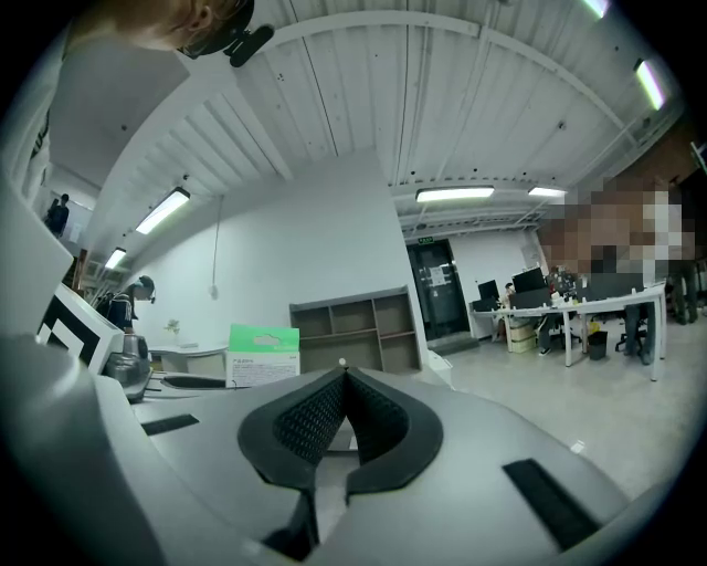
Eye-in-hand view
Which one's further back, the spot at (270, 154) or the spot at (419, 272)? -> the spot at (419, 272)
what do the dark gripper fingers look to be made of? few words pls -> Black rubber or flexible plastic
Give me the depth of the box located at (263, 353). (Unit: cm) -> It's about 14cm away.
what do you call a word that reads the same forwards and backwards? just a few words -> A palindrome
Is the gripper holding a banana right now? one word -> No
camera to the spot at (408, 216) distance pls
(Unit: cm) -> The camera is 269cm from the spot at (408, 216).
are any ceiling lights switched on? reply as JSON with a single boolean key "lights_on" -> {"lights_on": true}
